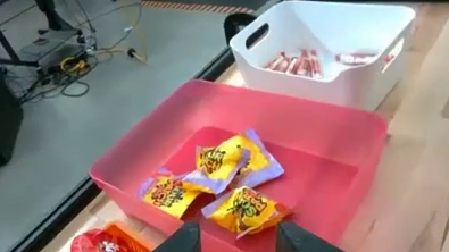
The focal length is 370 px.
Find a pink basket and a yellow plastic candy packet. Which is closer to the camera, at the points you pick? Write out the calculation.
Pink basket: pixel (324, 139), depth ≈ 39.5 cm
Yellow plastic candy packet: pixel (241, 210), depth ≈ 34.1 cm
Depths: 34.1 < 39.5
Answer: yellow plastic candy packet
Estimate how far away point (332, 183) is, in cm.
37.9
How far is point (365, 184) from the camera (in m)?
0.34
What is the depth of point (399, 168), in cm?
37.2
